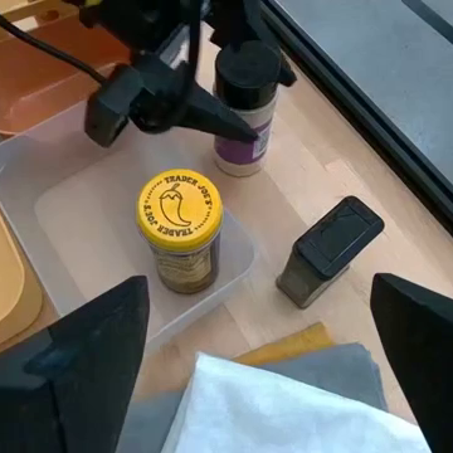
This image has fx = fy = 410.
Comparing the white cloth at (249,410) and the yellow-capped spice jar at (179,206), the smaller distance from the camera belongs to the yellow-capped spice jar.
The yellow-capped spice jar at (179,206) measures 4.4 centimetres across.
